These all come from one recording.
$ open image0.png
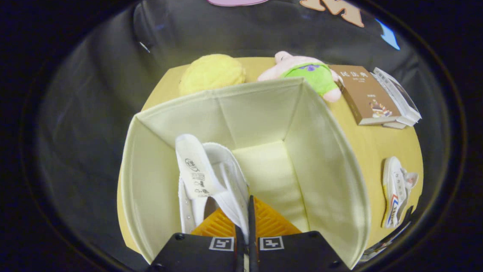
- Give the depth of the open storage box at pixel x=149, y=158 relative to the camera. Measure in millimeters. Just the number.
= 138
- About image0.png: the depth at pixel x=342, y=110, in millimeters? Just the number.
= 313
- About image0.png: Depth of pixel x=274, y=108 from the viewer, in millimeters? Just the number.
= 163
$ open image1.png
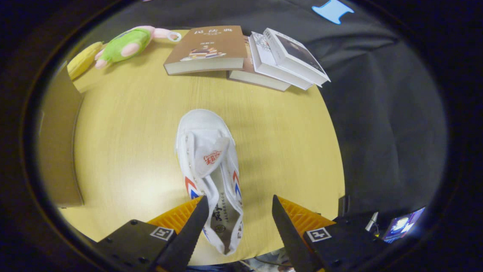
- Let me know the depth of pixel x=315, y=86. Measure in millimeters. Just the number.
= 490
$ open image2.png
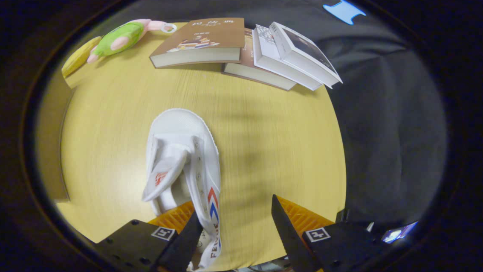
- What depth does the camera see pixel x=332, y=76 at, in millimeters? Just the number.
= 262
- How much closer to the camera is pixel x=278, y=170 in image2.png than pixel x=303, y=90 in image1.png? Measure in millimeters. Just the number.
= 184
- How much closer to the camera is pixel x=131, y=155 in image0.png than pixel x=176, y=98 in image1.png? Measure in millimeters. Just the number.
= 143
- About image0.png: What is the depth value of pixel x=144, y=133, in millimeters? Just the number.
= 134
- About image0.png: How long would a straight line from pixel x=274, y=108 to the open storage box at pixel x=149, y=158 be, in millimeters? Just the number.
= 164
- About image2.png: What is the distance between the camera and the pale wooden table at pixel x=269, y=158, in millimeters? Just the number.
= 246
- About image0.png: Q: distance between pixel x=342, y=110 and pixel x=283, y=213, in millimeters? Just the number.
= 342
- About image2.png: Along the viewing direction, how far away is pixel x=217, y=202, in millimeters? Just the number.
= 152
